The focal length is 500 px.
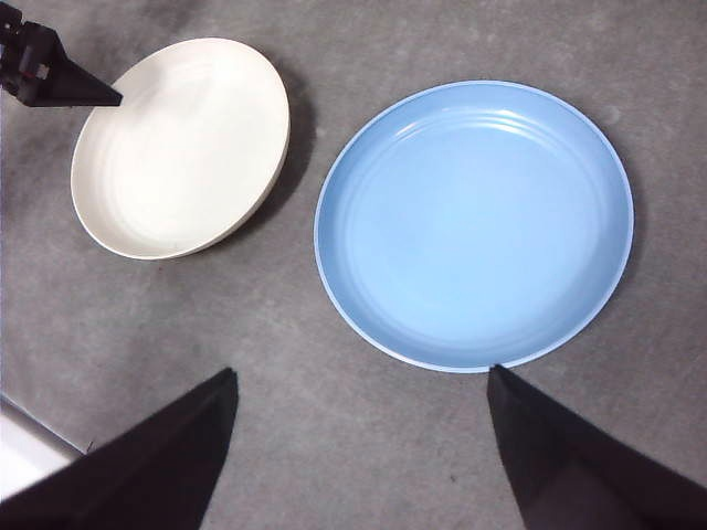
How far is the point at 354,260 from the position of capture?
350 millimetres

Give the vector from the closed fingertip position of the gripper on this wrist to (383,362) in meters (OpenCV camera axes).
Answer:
(0.013, 0.037, 0.209)

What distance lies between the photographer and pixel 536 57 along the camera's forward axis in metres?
0.368

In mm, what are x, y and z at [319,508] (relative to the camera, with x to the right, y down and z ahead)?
(-27, 154, 314)

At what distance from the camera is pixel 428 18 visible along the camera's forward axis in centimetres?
40.7

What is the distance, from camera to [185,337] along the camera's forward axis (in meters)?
0.379

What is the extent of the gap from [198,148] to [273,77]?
88mm

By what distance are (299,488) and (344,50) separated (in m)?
0.341

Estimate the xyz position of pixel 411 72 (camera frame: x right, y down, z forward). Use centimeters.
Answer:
(3.9, -15.2, 39.5)

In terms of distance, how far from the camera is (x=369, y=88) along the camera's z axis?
40.2 cm

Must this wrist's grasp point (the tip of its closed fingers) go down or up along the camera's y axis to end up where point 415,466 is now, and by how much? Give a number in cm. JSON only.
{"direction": "down", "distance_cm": 9.5}

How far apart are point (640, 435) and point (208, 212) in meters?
0.331

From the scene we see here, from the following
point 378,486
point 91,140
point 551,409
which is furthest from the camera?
point 91,140

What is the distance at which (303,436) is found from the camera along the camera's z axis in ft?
1.085

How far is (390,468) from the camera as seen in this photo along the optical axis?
0.310m

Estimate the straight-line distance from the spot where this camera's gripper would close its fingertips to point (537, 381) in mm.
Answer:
212

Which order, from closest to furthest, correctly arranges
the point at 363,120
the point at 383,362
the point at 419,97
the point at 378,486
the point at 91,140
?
the point at 378,486, the point at 383,362, the point at 419,97, the point at 363,120, the point at 91,140

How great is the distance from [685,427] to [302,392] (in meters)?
0.228

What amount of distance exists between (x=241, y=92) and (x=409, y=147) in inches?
6.30

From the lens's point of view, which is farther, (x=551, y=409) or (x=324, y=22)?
(x=324, y=22)

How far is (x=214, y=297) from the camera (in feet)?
1.254

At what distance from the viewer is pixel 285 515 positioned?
0.319 meters

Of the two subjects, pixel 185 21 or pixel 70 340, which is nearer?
pixel 70 340

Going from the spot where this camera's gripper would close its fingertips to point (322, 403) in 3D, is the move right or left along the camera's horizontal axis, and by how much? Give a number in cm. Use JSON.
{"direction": "left", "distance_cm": 2.8}

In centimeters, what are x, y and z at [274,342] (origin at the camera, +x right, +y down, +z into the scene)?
(-6.3, 5.7, 35.8)

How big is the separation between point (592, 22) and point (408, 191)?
183mm

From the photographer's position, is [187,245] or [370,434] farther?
[187,245]
